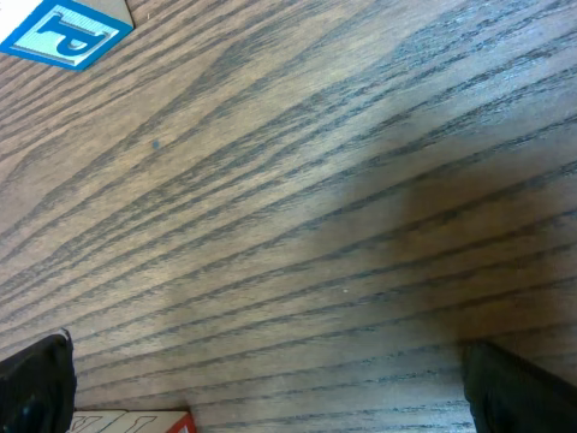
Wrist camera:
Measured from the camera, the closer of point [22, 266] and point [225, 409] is point [225, 409].
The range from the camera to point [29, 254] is 163 millimetres.
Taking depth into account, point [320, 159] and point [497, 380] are 67 millimetres apart.
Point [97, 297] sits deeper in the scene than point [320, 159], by 41 millimetres.
